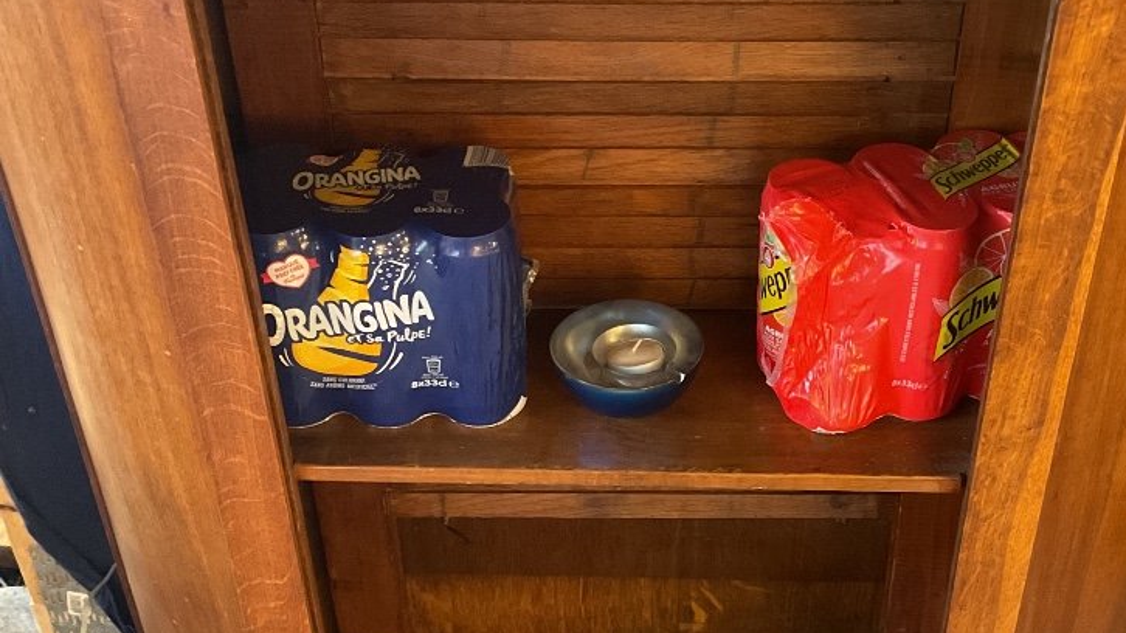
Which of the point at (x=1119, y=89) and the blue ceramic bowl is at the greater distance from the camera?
blue ceramic bowl
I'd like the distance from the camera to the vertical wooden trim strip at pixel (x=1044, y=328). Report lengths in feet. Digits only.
4.5
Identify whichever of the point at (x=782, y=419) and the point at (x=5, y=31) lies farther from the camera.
point at (x=782, y=419)
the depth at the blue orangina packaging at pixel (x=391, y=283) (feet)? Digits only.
4.7
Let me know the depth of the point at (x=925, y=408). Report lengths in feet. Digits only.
4.9
